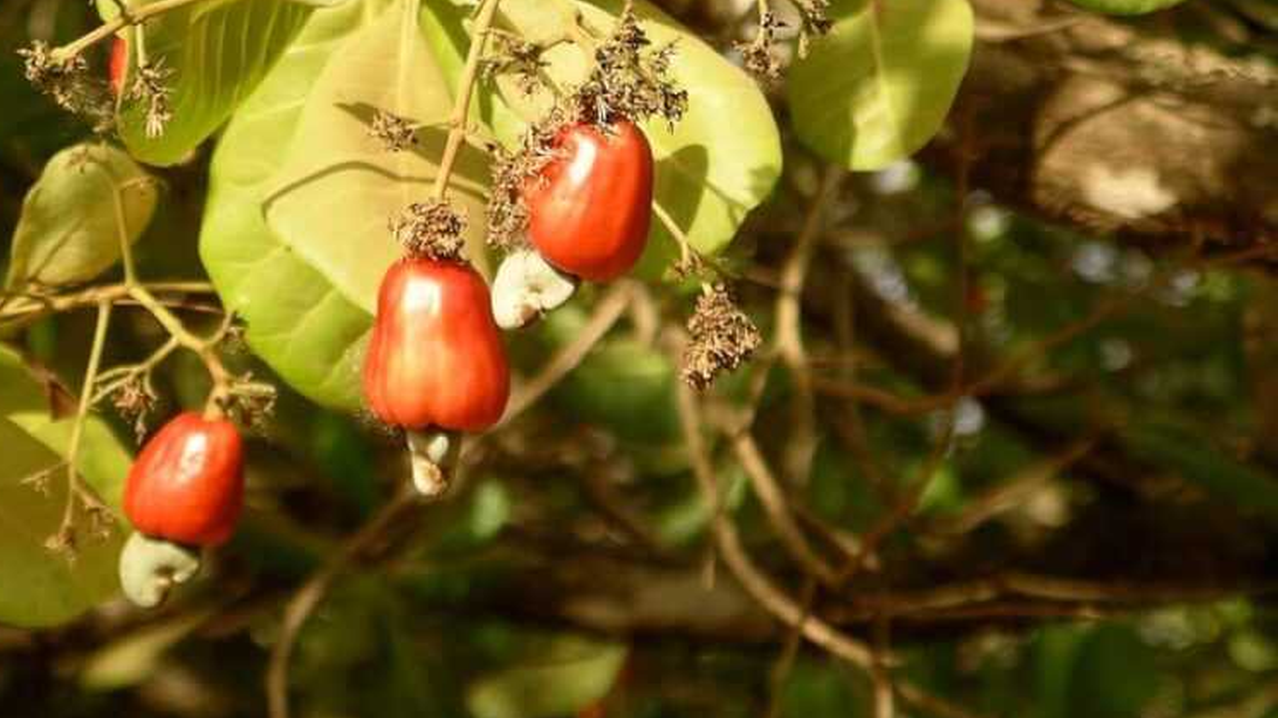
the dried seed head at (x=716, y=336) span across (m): 0.025
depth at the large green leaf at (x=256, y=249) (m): 1.087
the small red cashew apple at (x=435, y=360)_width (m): 0.048
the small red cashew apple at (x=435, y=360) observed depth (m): 0.983
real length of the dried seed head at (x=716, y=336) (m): 0.037
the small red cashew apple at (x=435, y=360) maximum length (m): 0.080
